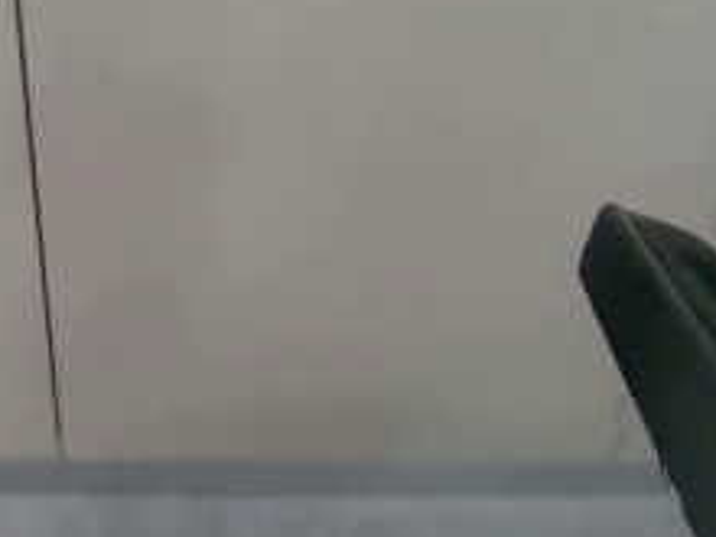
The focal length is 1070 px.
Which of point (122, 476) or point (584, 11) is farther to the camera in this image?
point (122, 476)

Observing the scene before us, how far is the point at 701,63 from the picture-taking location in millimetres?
624

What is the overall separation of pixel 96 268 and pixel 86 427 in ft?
0.542

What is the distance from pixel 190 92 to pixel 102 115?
51 millimetres

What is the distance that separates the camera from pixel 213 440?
0.800 m

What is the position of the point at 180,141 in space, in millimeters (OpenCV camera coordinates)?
(-102, -73, 603)

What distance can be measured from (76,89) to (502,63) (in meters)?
0.230

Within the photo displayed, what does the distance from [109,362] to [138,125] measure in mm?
205

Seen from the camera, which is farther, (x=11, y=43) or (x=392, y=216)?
(x=392, y=216)

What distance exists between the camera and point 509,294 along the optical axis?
73.2 centimetres

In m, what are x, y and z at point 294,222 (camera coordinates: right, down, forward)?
(-0.041, -0.028, 0.660)

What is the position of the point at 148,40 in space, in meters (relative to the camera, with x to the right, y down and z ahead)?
(-0.111, -0.121, 0.554)

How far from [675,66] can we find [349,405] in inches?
12.52

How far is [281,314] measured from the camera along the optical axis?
28.11 inches

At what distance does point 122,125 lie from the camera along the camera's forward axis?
23.18 inches

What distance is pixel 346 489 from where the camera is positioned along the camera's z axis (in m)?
0.950

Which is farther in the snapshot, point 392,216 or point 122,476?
point 122,476

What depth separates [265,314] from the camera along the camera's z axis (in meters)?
0.712

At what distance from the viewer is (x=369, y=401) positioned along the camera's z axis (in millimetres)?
789

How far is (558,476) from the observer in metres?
0.967

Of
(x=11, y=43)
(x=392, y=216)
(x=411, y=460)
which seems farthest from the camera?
(x=411, y=460)

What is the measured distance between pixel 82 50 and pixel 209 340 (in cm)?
24.2

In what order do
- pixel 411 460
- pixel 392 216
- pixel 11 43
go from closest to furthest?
pixel 11 43, pixel 392 216, pixel 411 460
